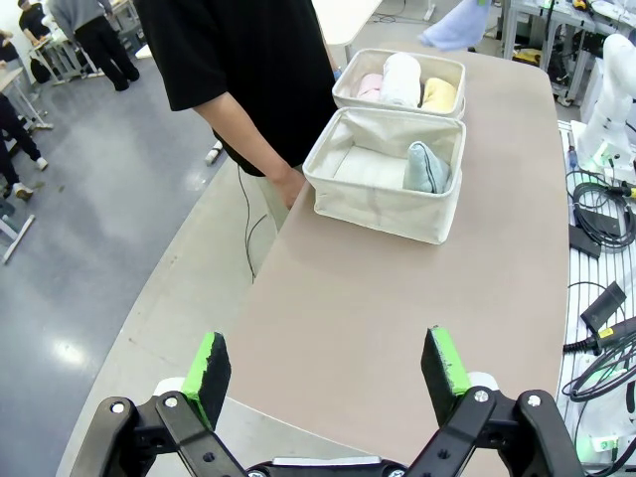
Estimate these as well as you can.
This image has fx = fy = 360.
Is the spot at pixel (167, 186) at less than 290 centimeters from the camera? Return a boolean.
True
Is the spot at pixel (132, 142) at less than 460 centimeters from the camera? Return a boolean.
True
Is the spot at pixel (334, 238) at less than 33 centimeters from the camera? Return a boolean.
False
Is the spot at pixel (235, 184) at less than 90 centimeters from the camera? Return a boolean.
False
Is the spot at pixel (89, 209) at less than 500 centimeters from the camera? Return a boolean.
True
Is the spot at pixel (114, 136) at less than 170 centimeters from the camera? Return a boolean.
False
